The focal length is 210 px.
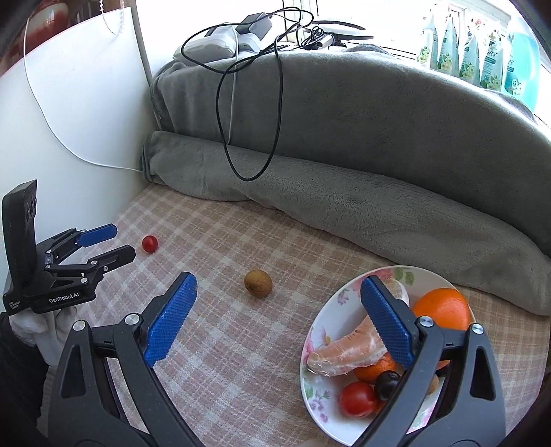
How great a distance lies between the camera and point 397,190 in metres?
0.200

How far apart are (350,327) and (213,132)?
0.334 m

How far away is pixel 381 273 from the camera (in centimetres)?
18.1

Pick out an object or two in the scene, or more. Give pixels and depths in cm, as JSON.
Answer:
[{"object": "plate", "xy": [331, 309], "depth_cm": 16.6}]

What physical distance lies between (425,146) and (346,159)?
9.5 cm

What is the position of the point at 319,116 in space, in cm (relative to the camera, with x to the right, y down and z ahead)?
(4.6, -11.1, 21.2)

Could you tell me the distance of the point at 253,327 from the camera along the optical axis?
19.1 cm

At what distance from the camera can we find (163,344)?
6.4 centimetres

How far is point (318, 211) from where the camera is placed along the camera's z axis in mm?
237

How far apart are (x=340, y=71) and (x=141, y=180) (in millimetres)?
415

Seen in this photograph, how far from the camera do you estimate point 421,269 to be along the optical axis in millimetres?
172

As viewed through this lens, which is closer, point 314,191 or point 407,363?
point 407,363

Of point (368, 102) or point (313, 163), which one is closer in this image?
point (368, 102)

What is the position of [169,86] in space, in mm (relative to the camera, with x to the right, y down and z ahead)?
(-186, -227, 284)

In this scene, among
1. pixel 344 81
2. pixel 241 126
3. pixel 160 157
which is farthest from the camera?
pixel 160 157

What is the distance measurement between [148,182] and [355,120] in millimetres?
413

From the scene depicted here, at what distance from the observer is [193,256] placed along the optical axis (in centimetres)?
25.7

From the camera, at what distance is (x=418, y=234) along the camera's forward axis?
0.647 ft
